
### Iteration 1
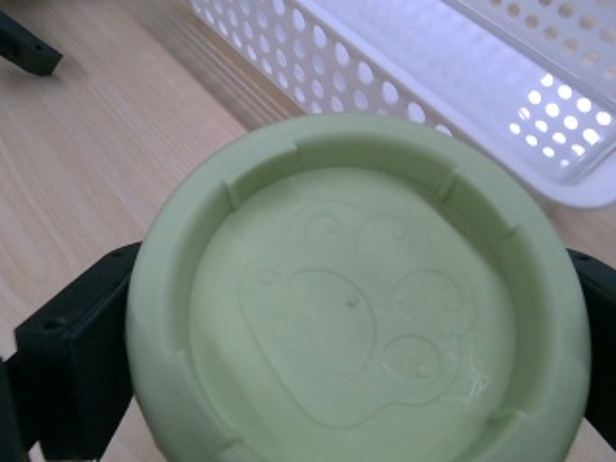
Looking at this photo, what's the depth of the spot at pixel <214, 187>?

Roughly 7.9 centimetres.


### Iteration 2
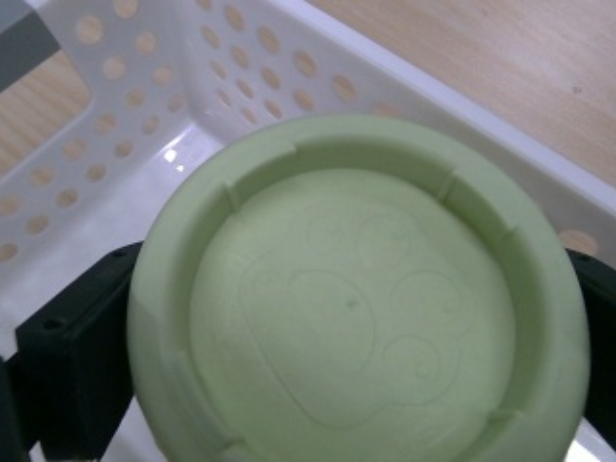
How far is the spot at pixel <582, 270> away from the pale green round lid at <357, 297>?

About 4.6 centimetres.

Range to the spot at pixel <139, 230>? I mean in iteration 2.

I'd estimate 16.5 centimetres.


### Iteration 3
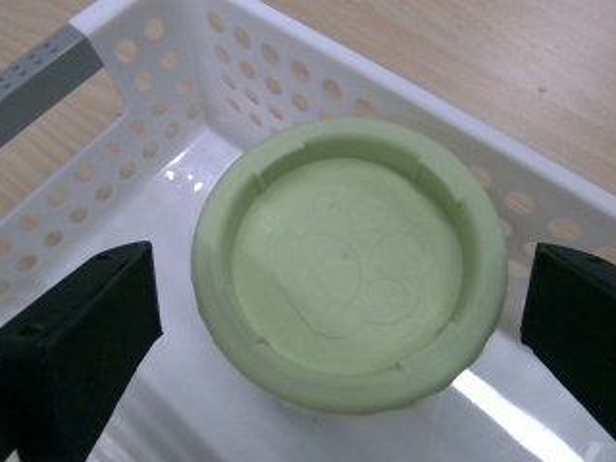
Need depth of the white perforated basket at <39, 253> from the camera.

The depth is 17.3 centimetres.

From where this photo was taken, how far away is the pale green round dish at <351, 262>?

About 11.3 centimetres from the camera.

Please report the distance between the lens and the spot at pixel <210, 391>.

It's roughly 16.3 centimetres from the lens.

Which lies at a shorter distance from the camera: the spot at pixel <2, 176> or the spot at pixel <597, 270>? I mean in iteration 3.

That would be the spot at pixel <597, 270>.

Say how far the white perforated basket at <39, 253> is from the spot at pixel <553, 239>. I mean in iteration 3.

Roughly 19.2 centimetres.

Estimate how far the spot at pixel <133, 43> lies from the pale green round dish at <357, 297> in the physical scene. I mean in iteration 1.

Just about 25.7 centimetres.

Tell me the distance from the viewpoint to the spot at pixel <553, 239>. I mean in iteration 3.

12.6 centimetres.

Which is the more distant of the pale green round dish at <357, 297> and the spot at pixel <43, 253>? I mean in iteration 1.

It would be the spot at pixel <43, 253>.

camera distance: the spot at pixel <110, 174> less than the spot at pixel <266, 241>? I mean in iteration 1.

No

